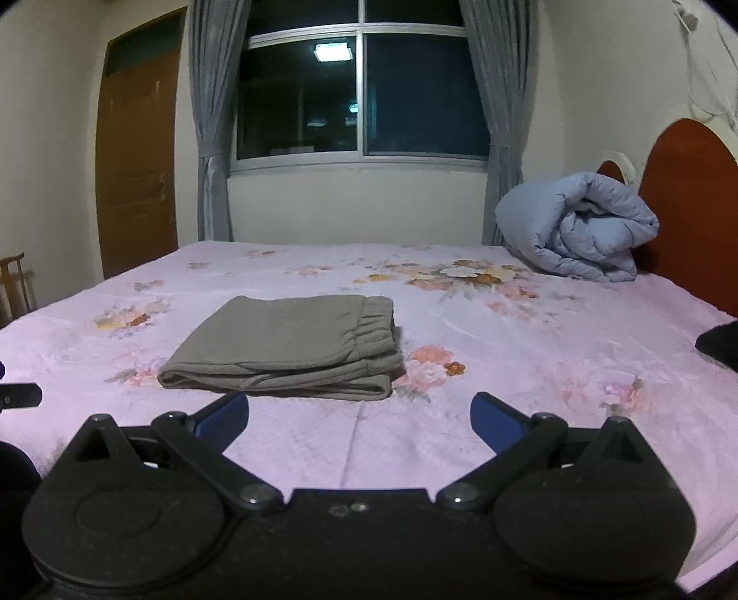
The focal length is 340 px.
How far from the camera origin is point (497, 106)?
1526 millimetres

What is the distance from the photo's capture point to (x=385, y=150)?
6.028 ft

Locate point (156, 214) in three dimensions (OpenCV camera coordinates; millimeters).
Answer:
(-1403, -695, 1952)

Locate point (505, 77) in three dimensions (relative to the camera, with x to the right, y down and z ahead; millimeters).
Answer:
(793, -1339, 1451)

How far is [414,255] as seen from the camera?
47.19 inches

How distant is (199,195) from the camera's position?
176.1cm

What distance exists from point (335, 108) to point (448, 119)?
66.9 centimetres

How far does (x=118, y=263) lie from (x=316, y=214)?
1.588 meters

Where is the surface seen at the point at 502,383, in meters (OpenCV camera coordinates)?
(0.170, 0.080, 0.390)

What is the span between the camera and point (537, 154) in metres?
1.677

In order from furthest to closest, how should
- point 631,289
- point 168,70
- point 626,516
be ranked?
1. point 168,70
2. point 631,289
3. point 626,516

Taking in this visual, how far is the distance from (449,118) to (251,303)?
1.792 m

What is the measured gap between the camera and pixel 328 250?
130.2 cm

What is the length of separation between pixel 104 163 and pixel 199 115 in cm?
100.5

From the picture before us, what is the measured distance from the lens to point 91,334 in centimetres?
53.2

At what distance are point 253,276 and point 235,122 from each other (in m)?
1.490

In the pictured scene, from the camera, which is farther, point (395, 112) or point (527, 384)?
point (395, 112)

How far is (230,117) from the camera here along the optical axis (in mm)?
1729

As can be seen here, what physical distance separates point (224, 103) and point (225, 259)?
44.87 inches

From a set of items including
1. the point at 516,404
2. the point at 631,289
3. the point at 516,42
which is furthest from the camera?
the point at 516,42

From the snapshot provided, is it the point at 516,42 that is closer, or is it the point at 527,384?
the point at 527,384

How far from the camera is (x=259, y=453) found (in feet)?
0.932

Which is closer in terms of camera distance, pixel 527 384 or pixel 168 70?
pixel 527 384
